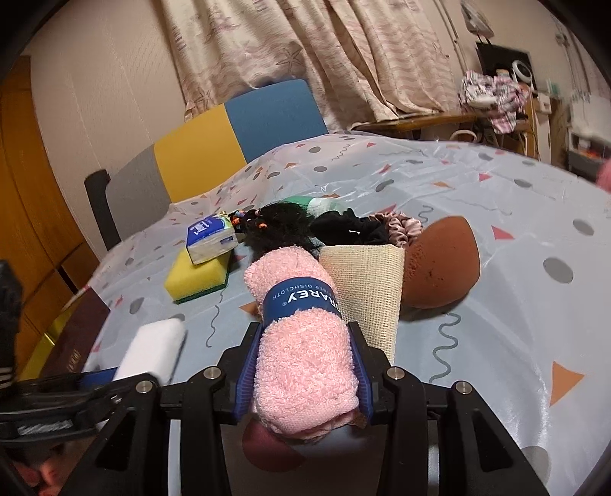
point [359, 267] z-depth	5 inches
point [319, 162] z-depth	19 inches
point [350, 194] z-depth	12 inches
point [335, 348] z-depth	4 inches
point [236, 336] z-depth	7 inches
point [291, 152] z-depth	21 inches
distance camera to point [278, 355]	3 inches
